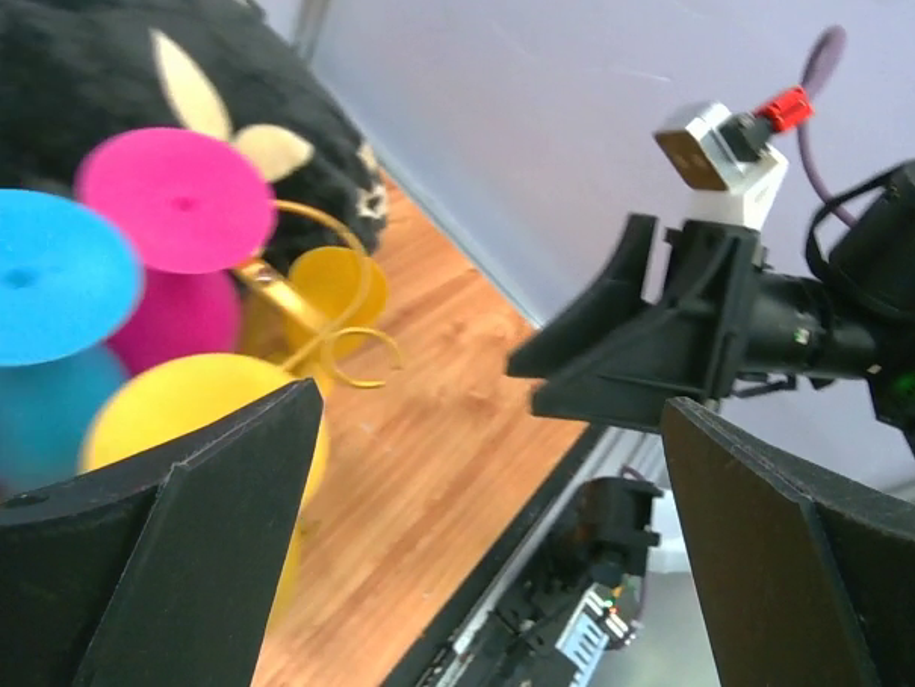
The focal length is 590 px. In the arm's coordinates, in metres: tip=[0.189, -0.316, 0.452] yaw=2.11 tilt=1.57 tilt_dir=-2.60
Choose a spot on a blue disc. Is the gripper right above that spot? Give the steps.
Blue disc: at (70, 271)
Going straight down, the gripper lands at: (233, 674)
Offset right in the image ≈ -0.129 m
Offset up in the image ≈ 0.071 m
Image right, in the arm's axes = (cos(yaw), sin(yaw)) = (cos(2.11), sin(2.11)) = (-0.513, 0.858)
Image up, in the arm's axes = (-sin(yaw), cos(yaw)) = (-0.858, -0.513)
Move = offset right · image right + offset up · image up = -0.129 · (-0.513, 0.858) + 0.071 · (-0.858, -0.513) = (0.005, -0.147) m
New position = tip + move = (0.189, -0.316) + (0.005, -0.147) = (0.194, -0.463) m
Distance to move = √(0.005² + (-0.147)²) = 0.147 m
Lined up (within 0.02 m)? 0.147 ≥ 0.02, so no
